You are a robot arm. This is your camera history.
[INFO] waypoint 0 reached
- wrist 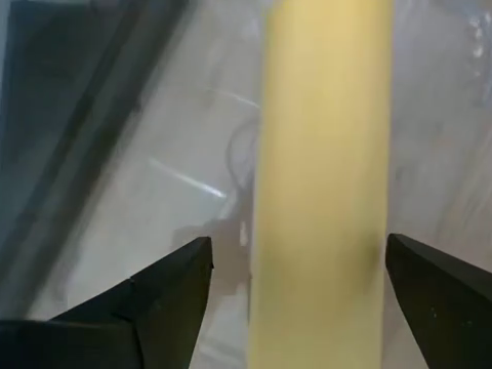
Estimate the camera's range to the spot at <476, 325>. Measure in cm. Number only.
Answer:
6.3
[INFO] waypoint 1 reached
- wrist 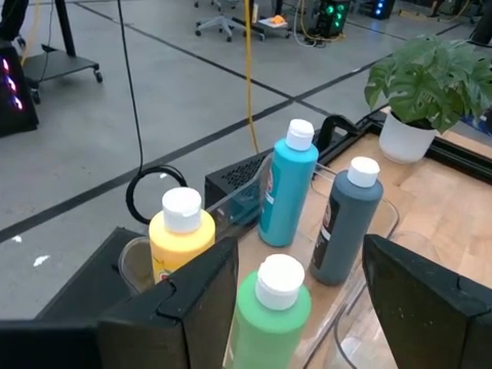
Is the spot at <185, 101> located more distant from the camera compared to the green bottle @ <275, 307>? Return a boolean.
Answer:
True
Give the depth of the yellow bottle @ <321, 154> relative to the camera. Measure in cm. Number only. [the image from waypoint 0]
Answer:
11.6
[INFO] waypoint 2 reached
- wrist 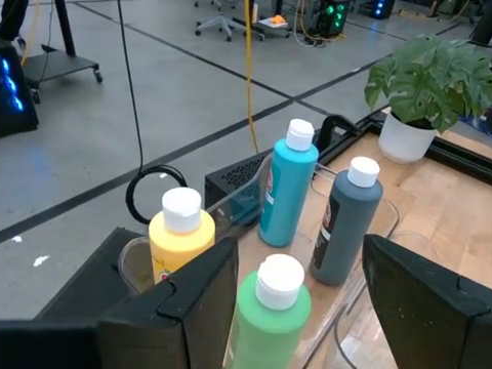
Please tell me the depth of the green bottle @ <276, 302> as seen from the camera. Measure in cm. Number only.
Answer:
19.5
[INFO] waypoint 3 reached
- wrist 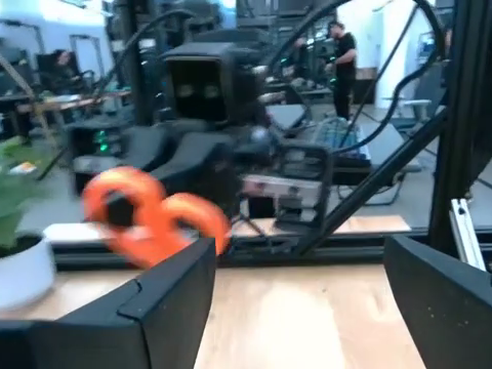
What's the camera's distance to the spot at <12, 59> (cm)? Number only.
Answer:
393.5
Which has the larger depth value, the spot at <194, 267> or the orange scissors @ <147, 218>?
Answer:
orange scissors @ <147, 218>
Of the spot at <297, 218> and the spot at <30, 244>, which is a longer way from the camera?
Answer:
spot at <30, 244>
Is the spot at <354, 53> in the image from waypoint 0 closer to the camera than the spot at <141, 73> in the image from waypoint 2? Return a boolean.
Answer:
True
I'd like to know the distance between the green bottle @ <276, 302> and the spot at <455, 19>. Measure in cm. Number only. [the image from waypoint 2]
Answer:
640.5
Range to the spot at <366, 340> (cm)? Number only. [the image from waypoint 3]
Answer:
36.7
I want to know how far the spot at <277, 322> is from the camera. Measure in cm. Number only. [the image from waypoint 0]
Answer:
11.8
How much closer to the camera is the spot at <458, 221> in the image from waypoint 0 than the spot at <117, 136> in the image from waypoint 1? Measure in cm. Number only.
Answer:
205.0
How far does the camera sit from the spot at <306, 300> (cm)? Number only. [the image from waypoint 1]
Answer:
21.0
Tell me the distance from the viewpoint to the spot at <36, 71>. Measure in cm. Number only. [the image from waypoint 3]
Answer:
421.1
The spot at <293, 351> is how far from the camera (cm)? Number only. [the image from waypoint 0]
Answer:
11.6
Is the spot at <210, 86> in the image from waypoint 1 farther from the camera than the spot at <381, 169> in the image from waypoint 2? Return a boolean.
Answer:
True
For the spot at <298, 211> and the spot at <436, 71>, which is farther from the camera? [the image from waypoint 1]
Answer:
spot at <436, 71>
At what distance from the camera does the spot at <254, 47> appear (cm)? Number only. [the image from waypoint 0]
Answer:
15.4
